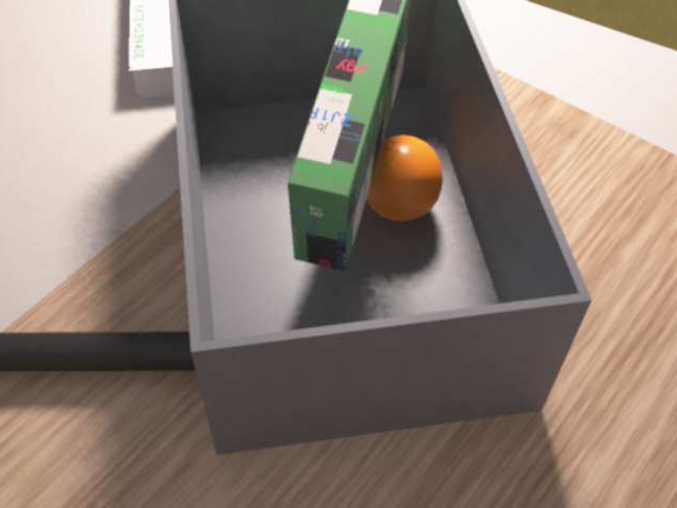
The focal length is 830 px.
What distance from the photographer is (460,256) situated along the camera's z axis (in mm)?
584

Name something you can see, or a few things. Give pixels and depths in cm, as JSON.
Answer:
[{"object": "box", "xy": [346, 131], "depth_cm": 46.4}]

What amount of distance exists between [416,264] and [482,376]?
130mm

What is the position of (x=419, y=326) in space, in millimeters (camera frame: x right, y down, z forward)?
(40, 36, 415)

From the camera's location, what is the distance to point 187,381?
0.524 m

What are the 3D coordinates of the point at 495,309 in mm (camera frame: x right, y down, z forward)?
(78, 28, 417)

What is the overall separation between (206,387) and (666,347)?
302 millimetres

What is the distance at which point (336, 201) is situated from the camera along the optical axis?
45.3 cm

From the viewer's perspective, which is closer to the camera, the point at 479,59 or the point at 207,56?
the point at 479,59

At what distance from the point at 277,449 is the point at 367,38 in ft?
0.820

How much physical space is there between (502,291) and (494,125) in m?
0.108

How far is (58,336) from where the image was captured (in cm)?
51.4

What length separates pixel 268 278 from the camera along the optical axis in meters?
0.570

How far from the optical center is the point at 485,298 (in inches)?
22.14

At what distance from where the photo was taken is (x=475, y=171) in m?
0.578

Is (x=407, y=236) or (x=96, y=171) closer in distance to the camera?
(x=407, y=236)

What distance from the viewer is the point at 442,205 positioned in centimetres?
61.2
